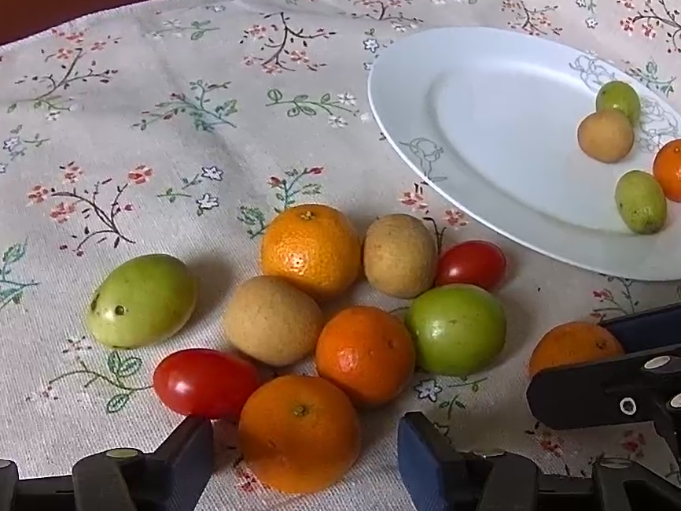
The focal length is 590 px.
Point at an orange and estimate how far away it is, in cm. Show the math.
Pixel: (297, 425)
Endpoints: (238, 434), (359, 434)
Span in pixels = 359 - 238 = 121 px
Real span: about 3.2 cm
Distance = focal length * real span / span in pixels = 590 * 3.2 / 121 = 15.6 cm
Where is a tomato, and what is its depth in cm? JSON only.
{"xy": [476, 262], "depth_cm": 20.4}
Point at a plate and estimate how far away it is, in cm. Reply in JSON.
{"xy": [480, 109], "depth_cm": 28.7}
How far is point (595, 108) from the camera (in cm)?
29.2
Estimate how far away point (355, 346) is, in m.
0.169
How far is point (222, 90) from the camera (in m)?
0.285
